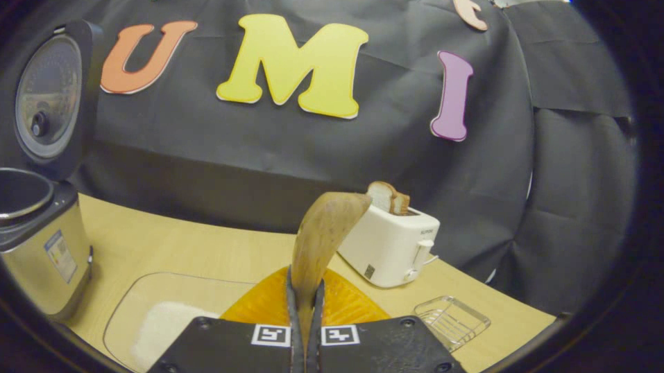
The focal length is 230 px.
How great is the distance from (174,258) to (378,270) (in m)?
0.372

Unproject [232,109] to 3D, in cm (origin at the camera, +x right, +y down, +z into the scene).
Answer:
(-23.2, -21.1, 47.6)

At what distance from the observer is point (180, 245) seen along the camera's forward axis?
14.60 inches

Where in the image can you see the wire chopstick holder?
(453, 322)

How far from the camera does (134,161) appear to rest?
433 millimetres

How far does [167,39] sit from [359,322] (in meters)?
0.787

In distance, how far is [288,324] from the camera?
0.250 feet

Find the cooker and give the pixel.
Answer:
[37,245]

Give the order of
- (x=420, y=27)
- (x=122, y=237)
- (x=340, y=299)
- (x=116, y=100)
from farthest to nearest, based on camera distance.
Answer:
(x=420, y=27), (x=116, y=100), (x=122, y=237), (x=340, y=299)

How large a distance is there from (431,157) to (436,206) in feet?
0.584

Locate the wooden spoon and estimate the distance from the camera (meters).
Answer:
[326, 228], 0.111 meters

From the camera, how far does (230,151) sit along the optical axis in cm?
49.1

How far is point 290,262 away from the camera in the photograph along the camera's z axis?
0.438 metres

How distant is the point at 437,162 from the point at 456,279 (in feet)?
1.195

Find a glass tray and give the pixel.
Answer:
(137, 290)

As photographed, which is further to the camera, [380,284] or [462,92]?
[462,92]

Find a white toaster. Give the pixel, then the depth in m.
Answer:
(390,245), 0.373 m

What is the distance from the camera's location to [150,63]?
389 mm

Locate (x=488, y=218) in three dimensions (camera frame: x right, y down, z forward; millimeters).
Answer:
(543, 124, 641)

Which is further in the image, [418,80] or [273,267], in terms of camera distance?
[418,80]

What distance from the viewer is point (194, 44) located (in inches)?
16.44

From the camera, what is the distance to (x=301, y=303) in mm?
103
